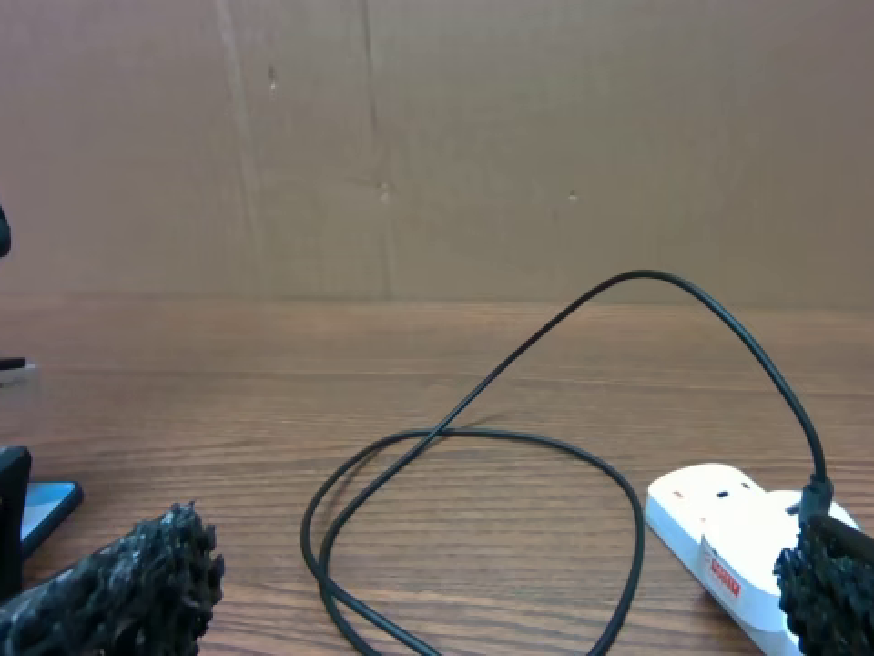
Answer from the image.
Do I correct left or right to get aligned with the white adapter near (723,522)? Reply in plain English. It's right for the white adapter near (723,522).
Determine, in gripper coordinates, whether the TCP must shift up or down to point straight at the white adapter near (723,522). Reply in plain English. Go down.
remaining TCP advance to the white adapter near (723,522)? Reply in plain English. Around 0.142 m to go.
